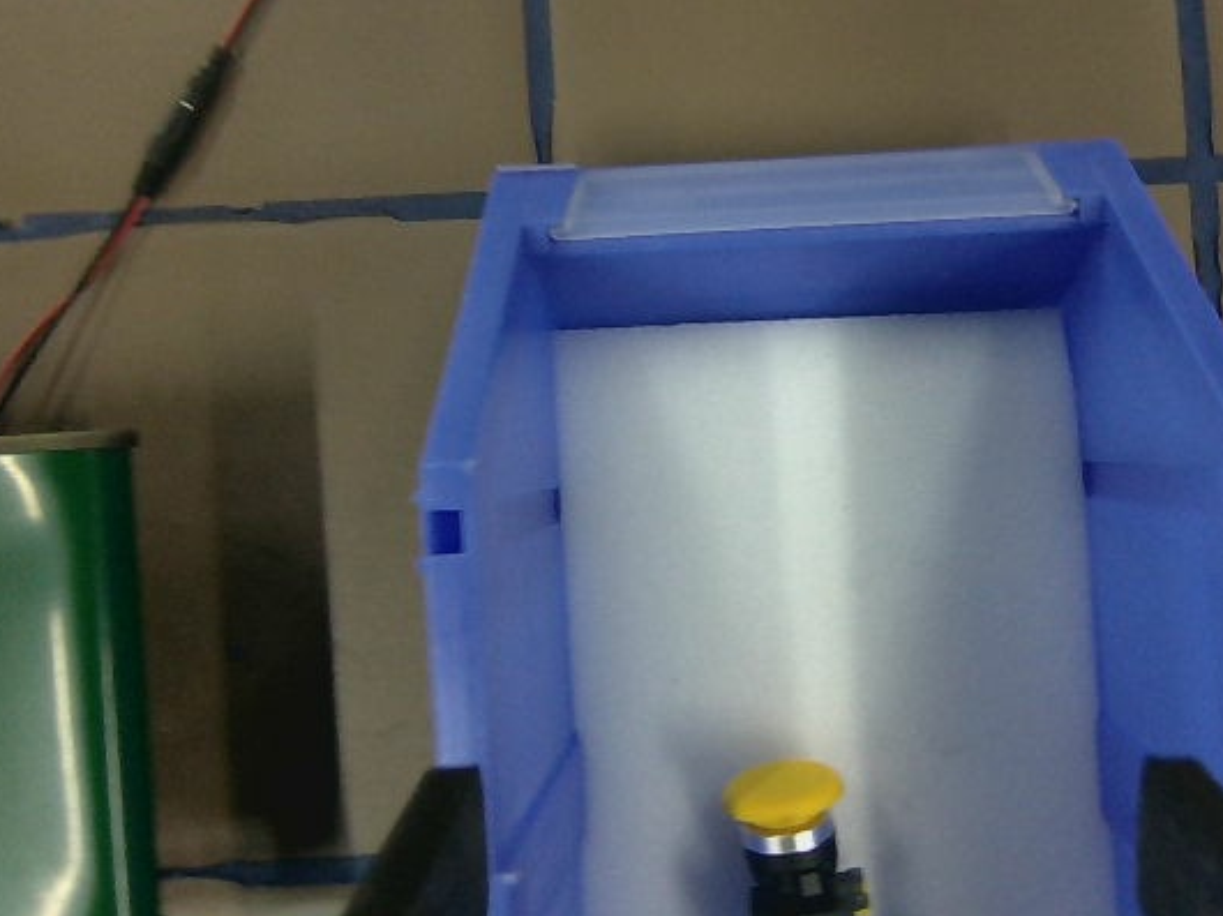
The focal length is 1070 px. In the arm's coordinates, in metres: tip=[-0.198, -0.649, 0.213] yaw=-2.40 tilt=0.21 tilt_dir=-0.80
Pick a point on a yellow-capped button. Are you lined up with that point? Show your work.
Yellow-capped button: pixel (781, 799)
Spot straight below the gripper: (773, 640)
Gap right in the image: about 0.001 m
Gap up in the image: about -0.047 m
Image right, in the arm's axes = (cos(yaw), sin(yaw)) = (cos(-2.40), sin(-2.40)) = (-0.737, -0.675)
Image up, in the arm's axes = (-sin(yaw), cos(yaw)) = (0.675, -0.737)
Move = gap right * image right + gap up * image up = 0.001 * (-0.737, -0.675) + (-0.047) * (0.675, -0.737) = (-0.032, 0.034) m
Target = tip + move = (-0.198, -0.649) + (-0.032, 0.034) = (-0.230, -0.615) m
Distance to move = sqrt((-0.032)^2 + 0.034^2) = 0.047 m
Lined up (within 0.02 m)? 0.047 >= 0.02, so no
